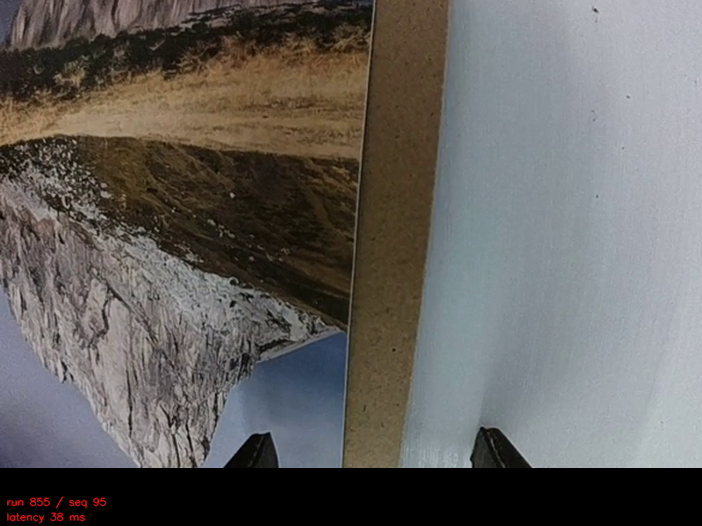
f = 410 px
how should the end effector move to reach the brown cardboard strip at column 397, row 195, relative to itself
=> The three-part move needed to put the fingertips on the brown cardboard strip at column 397, row 195 is 0.5 cm right, 6.0 cm up and 1.8 cm forward.
